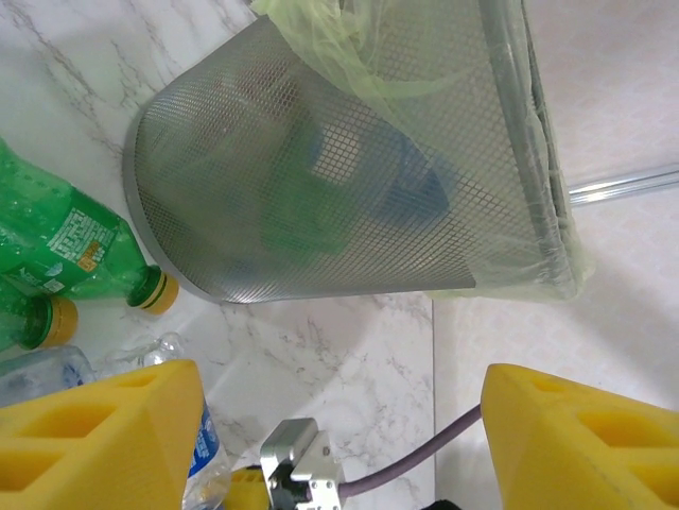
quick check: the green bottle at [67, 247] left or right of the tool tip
Left
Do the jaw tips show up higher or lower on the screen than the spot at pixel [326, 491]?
Higher
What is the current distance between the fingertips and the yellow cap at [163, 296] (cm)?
Approx. 22.4 cm
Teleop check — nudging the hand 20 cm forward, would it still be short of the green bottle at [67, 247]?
No
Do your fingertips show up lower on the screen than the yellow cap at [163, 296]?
Yes
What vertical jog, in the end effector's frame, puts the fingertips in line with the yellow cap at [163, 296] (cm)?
Down 9.3 cm
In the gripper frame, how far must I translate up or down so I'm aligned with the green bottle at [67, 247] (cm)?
Down 3.3 cm
